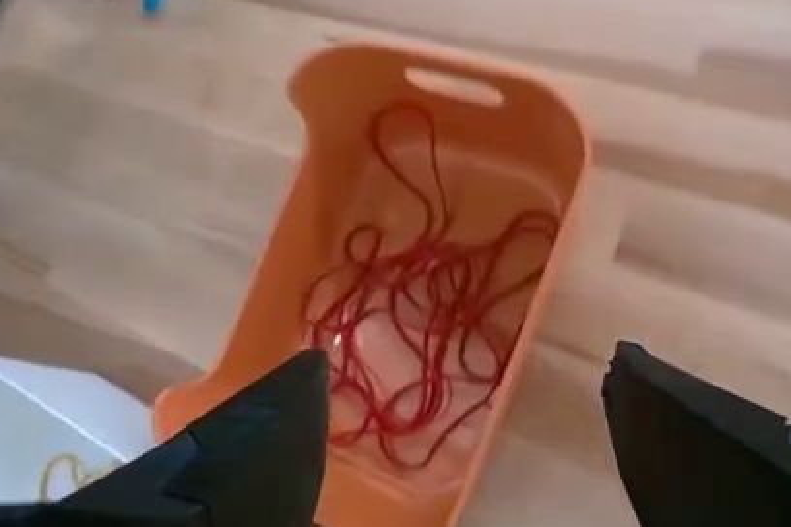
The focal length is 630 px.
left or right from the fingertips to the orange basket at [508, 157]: right
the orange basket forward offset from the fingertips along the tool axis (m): 0.220
